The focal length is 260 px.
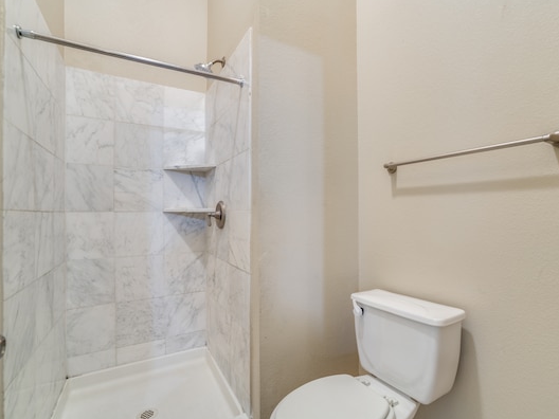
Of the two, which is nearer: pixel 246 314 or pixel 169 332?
pixel 246 314

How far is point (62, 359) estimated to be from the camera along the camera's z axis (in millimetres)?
1501

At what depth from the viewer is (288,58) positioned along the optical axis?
1223 mm

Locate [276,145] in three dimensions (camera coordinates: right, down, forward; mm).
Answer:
(-10, -287, 1187)

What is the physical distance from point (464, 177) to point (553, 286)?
0.41m

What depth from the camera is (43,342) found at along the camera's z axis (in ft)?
3.86

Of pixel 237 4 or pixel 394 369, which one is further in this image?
pixel 237 4

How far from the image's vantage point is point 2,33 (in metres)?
0.85

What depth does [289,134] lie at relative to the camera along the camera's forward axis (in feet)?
3.99

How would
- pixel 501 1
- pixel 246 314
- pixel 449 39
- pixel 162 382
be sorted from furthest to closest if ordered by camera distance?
pixel 162 382
pixel 246 314
pixel 449 39
pixel 501 1

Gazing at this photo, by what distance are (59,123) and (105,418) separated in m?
1.60

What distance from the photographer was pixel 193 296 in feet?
6.20

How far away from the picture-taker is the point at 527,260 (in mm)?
764

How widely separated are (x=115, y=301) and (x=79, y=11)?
181cm

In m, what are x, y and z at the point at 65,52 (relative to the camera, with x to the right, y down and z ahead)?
(-1.26, -0.93, 1.61)

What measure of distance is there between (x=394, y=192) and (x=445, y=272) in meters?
0.40

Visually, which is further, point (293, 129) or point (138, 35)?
point (138, 35)

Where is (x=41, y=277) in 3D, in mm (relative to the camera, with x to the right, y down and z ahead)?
(-1035, 299, 1169)

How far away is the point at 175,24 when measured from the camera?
1932 mm

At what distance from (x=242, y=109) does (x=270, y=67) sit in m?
0.23

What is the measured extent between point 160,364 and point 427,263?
177cm

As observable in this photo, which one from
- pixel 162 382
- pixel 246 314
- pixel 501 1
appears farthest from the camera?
pixel 162 382

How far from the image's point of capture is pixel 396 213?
3.90 ft
